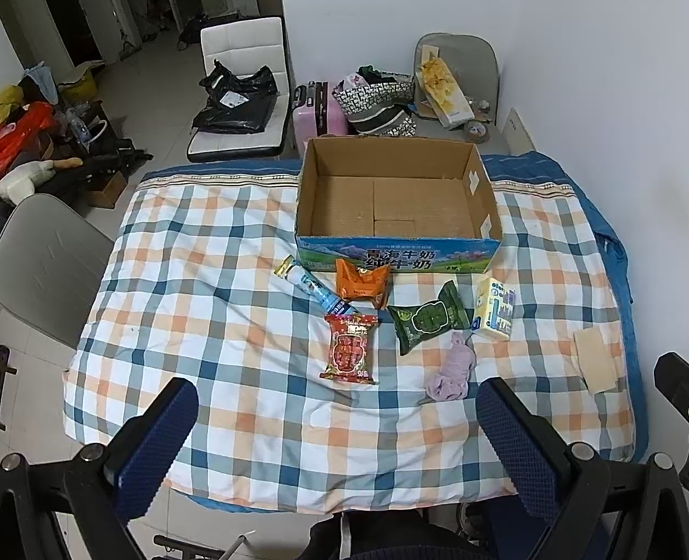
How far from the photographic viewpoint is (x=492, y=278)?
2.146 ft

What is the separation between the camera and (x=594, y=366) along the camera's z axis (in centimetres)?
55.8

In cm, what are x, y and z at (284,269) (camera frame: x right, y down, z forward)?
(-11.8, -2.0, 65.9)

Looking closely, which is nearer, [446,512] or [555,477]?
[555,477]

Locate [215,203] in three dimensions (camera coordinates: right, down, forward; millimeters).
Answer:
(-317, -187, 772)

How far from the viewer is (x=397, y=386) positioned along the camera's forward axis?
1.844 ft

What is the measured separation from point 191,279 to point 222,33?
1418 millimetres

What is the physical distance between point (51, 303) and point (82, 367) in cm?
45.4

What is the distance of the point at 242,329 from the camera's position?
607 mm

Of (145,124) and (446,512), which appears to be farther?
(145,124)

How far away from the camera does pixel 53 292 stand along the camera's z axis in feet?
2.629

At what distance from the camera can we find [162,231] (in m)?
0.736

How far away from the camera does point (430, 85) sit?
1.369 meters

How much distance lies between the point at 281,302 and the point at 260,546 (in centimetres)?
114.3

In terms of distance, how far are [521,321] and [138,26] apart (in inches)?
239.76

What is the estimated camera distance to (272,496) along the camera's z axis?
452 mm

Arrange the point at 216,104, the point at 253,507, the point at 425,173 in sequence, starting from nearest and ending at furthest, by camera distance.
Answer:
the point at 253,507 → the point at 425,173 → the point at 216,104
